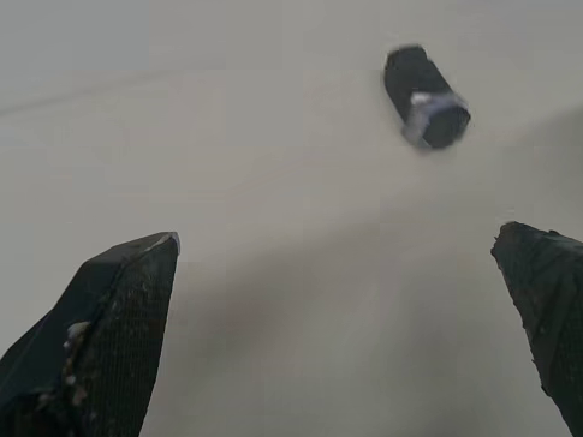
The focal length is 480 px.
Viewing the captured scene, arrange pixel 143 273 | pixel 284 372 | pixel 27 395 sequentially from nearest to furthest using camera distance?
pixel 27 395
pixel 143 273
pixel 284 372

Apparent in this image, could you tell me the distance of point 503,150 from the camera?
0.551 ft

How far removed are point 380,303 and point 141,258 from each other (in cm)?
7.4

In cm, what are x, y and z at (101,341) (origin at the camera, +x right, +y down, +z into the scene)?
(-2.6, 1.7, 6.5)

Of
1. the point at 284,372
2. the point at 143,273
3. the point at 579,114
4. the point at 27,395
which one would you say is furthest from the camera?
the point at 579,114

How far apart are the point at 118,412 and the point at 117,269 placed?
0.069ft

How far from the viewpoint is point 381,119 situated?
17.5cm

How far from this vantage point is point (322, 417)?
0.370ft

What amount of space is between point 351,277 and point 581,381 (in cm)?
7.2

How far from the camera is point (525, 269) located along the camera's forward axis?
0.287ft

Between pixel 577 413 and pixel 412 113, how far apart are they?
0.356ft

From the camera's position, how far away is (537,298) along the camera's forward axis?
8.4cm

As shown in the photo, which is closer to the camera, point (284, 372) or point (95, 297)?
point (95, 297)

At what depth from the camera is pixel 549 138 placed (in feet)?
0.559

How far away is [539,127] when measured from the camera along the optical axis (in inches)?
6.81

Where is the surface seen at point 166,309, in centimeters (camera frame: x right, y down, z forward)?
(-2.4, 1.7, 9.2)

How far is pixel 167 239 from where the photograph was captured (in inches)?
3.74

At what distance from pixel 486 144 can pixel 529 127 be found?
0.020 metres

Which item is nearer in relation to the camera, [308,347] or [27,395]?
[27,395]

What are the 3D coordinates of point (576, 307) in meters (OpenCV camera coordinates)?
(0.045, 0.014, 0.073)

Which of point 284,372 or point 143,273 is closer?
point 143,273

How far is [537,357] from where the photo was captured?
85mm
